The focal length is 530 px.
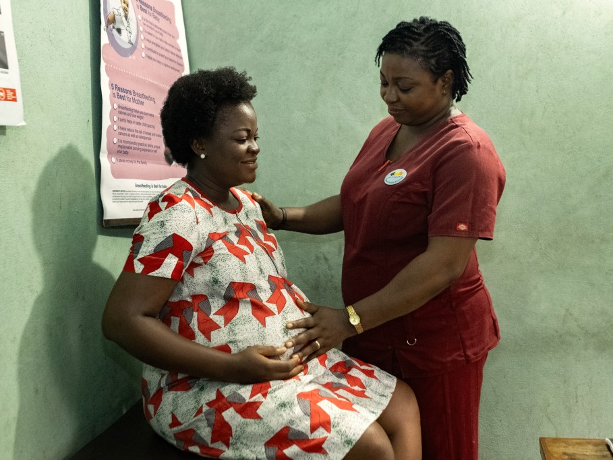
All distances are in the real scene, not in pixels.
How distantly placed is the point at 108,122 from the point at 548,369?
6.25ft

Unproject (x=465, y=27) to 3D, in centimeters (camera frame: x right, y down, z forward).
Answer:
(63, -81, 210)

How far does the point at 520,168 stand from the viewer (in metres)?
2.11

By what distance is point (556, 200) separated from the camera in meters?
2.08

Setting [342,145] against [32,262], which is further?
[342,145]

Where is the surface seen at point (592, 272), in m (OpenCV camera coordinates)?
(1.14, 0.17, 2.08)

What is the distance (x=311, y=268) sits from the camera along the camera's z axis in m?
2.31

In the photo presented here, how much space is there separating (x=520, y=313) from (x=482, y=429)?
52cm

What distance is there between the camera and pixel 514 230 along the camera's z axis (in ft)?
6.97

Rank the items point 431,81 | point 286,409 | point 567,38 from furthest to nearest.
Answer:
point 567,38, point 431,81, point 286,409

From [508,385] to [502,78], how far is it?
4.10 ft

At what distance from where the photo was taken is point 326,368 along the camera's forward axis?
1512mm

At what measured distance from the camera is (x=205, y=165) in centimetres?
150

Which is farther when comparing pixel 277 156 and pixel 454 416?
pixel 277 156

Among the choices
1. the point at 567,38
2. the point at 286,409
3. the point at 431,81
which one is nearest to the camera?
the point at 286,409

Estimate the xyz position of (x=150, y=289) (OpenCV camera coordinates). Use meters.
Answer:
(-0.37, 0.14, 1.26)

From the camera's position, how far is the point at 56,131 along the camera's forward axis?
4.90ft

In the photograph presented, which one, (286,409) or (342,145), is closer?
(286,409)

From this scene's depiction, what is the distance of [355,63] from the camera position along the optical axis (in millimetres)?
2197

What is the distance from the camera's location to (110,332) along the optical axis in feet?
4.20

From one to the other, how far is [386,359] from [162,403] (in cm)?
72

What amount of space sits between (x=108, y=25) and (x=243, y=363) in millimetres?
1163

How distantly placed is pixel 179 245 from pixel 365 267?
653 millimetres
